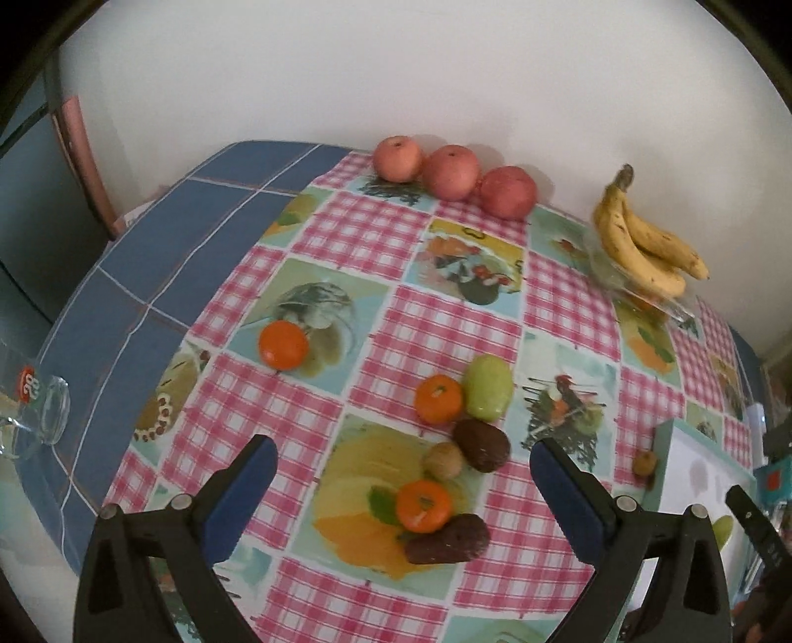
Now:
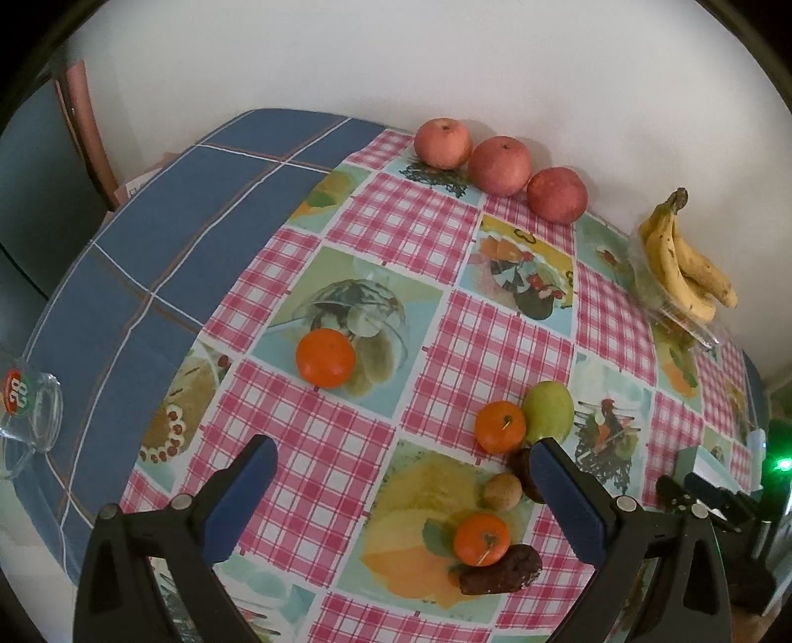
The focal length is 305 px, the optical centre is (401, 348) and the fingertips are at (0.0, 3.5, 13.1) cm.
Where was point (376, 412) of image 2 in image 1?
[327, 391]
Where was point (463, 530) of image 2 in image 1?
[403, 495]
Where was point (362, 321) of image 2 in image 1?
[317, 316]
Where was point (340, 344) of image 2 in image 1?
[295, 335]
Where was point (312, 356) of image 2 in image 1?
[272, 345]
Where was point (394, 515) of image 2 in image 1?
[341, 482]
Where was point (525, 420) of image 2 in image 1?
[462, 393]
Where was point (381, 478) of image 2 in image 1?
[330, 448]
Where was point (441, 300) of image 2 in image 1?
[388, 295]
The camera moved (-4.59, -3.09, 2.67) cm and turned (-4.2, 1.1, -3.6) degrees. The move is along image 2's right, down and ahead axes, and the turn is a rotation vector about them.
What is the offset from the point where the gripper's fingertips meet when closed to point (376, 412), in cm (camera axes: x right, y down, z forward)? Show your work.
Same point in image 1: (327, 391)
Lens distortion: small
With the camera's turn undone = (327, 391) rotated by (4.2, -1.1, 3.6) degrees = (319, 364)
Disparity in x = 319 - 376 = -57 px
Pixels from centre = 319 - 401 = -82 px
Depth = (focal length * move right - pixels from centre * move ahead) / disparity = (305 * (-4.59) - (-82) * 2.67) / (-57) = (-1399.95 - (-218.94)) / (-57) = -1181.01 / (-57) = 20.7 cm
Right of the camera: about -1.7 cm
Down from the camera: about 4.5 cm
Offset = (right, down, depth) - fingertips = (-1.7, 4.5, 20.7) - (0.0, 3.5, 13.1) = (-1.7, 1.0, 7.6) cm
Between the fingers? no
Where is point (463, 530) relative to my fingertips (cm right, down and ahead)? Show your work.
Same point in image 1: (403, 495)
Lens distortion: too large to triangulate
Depth: about 15.6 cm
Right of the camera: about 3.7 cm
Down from the camera: about 10.9 cm
Offset = (right, down, depth) - fingertips = (3.7, 10.9, 15.6) - (0.0, 3.5, 13.1) = (3.7, 7.4, 2.5) cm
Between the fingers? no
